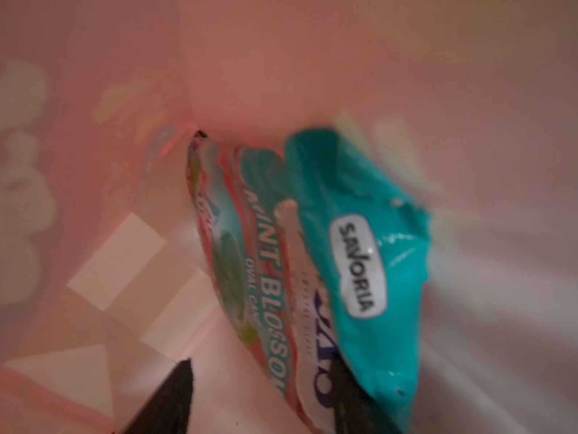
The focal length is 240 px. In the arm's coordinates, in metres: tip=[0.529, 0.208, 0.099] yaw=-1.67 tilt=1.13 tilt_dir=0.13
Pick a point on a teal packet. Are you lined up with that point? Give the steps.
Teal packet: at (365, 225)
Spot straight below the gripper: (273, 371)
Offset right in the picture ≈ 0.048 m
Offset up in the picture ≈ 0.023 m
Picture right, in the arm's axes = (cos(yaw), sin(yaw)) = (cos(-1.67), sin(-1.67)) = (-0.099, -0.995)
Picture up, in the arm's axes = (-sin(yaw), cos(yaw)) = (0.995, -0.099)
Move = offset right × picture right + offset up × picture up = 0.048 × (-0.099, -0.995) + 0.023 × (0.995, -0.099) = (0.018, -0.050) m
New position = tip + move = (0.529, 0.208) + (0.018, -0.050) = (0.547, 0.158) m
Length of the move = √(0.018² + (-0.050)²) = 0.053 m
Lined up (within 0.02 m)? 0.053 ≥ 0.02, so no
